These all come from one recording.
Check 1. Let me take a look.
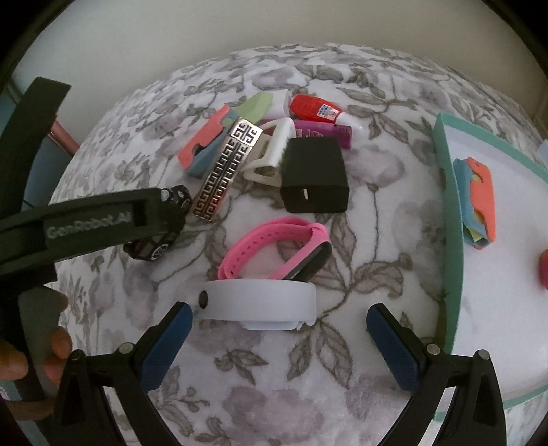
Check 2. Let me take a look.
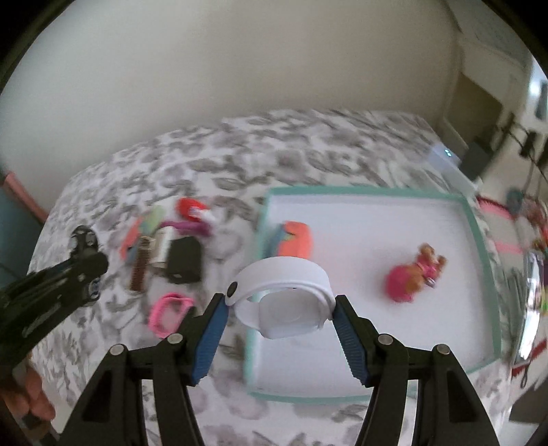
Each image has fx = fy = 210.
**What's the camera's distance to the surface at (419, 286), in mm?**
161

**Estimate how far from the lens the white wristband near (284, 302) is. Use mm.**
125

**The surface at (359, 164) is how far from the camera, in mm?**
295

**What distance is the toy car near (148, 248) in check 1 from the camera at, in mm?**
143

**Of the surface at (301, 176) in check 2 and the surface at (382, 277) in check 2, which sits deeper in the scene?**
surface at (301, 176) in check 2

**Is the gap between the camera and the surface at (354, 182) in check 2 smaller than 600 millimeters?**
yes

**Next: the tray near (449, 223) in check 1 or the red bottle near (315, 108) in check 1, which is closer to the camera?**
tray

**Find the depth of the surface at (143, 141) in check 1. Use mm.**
244

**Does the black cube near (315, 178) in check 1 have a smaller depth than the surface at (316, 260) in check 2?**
yes

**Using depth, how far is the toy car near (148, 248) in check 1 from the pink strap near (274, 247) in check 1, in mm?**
99

